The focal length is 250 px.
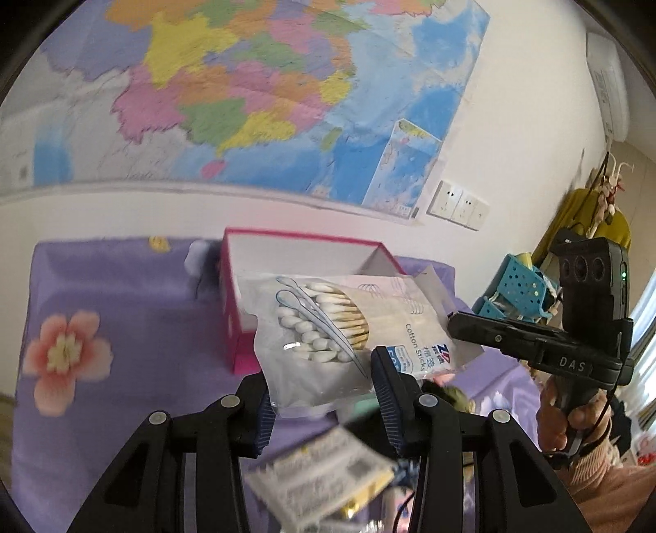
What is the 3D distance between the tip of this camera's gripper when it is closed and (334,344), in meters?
0.014

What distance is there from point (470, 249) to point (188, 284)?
2.466ft

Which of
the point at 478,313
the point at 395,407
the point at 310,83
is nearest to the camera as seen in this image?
the point at 395,407

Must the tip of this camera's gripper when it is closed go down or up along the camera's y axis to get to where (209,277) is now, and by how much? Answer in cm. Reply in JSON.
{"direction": "up", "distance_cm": 5.2}

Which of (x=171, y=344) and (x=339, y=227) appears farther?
(x=339, y=227)

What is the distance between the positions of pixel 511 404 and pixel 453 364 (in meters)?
0.393

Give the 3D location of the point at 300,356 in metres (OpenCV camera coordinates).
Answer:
(-0.013, 0.030, 0.109)

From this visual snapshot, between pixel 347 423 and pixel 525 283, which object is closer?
pixel 347 423

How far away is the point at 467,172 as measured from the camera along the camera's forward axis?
19.50 inches

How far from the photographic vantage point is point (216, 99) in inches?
9.84

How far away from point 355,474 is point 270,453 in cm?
8.9

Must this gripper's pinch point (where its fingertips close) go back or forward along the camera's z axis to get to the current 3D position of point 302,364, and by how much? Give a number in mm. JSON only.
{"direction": "back", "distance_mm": 24}

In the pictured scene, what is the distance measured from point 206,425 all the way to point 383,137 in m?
0.459

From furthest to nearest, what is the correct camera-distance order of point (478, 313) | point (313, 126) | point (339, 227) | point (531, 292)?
point (478, 313) → point (531, 292) → point (339, 227) → point (313, 126)

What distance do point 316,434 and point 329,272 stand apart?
0.291 m

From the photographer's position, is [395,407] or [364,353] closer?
[395,407]

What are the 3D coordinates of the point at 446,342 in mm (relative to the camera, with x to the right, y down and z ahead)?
(85, 39, 167)

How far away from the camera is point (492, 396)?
375mm

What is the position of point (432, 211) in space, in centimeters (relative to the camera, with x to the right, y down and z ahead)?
(24.0, -17.7, 53.2)

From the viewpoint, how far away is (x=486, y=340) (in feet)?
0.564

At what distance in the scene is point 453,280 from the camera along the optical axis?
2.307 feet

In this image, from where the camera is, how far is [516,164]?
53.3 centimetres

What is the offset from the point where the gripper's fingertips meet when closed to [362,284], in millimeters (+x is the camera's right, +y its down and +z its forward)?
(22, -37, 36)

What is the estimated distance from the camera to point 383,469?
213 mm

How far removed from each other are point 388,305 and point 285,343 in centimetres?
7.7

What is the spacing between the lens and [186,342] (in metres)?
0.287

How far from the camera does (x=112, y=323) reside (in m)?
0.249
